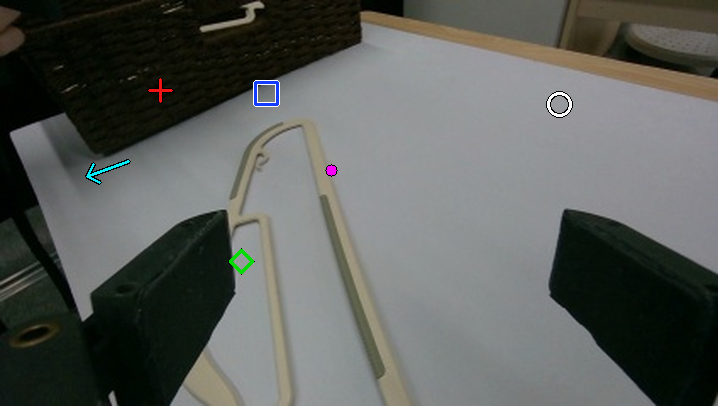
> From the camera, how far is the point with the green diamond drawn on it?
26.0 centimetres.
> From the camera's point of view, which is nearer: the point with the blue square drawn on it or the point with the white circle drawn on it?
The point with the white circle drawn on it.
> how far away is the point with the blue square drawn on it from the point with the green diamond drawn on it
25.8 centimetres.
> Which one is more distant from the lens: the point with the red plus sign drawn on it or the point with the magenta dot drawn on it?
The point with the red plus sign drawn on it.
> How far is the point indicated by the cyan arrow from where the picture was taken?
36.2 centimetres.
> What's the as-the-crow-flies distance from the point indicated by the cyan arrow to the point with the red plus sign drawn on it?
11.3 centimetres.
